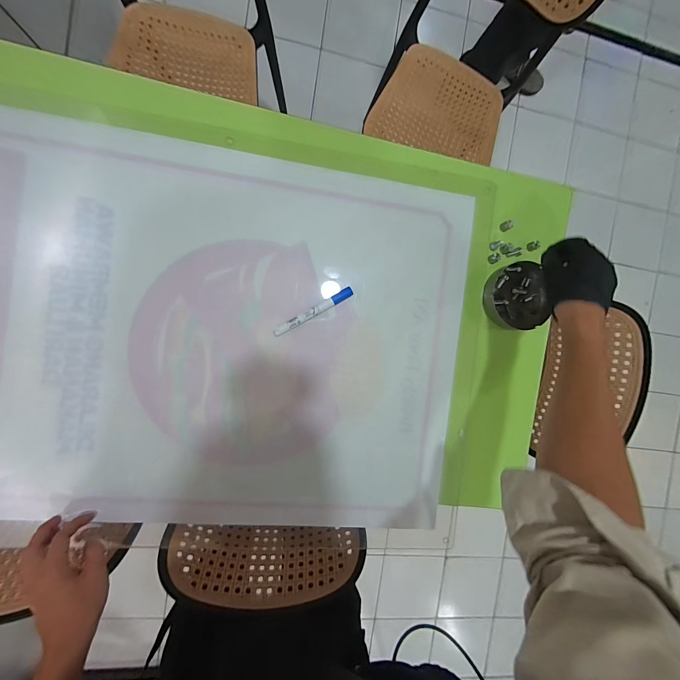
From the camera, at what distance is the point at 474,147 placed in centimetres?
84.5

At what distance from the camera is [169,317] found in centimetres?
44.9

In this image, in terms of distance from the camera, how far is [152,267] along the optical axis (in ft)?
1.447

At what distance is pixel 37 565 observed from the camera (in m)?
0.372

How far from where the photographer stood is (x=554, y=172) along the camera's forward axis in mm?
1390

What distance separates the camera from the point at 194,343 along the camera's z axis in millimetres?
454

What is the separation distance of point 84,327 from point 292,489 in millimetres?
397

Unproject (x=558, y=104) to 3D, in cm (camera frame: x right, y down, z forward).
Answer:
(99.5, -107.3, 134.0)

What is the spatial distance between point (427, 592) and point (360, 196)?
1604mm

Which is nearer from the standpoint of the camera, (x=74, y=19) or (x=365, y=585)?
(x=74, y=19)

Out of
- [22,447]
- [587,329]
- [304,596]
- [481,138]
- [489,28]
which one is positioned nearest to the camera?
[587,329]

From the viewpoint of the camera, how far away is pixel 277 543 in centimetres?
59.4

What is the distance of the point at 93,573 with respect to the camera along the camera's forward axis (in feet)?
1.239

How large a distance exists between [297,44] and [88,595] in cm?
162.0

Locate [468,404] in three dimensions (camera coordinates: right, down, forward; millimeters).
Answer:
(229, 115, 526)

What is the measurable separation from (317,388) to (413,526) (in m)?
0.295

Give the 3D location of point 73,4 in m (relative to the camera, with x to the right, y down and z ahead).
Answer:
(-0.782, -0.987, 0.863)

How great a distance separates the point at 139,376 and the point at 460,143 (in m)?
0.990

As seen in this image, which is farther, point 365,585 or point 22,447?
point 365,585

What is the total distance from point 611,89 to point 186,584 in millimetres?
2297

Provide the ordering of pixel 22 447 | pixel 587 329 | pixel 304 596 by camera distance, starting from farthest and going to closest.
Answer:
pixel 304 596 → pixel 22 447 → pixel 587 329

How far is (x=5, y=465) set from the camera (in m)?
0.428

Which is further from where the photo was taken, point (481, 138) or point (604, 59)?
point (604, 59)
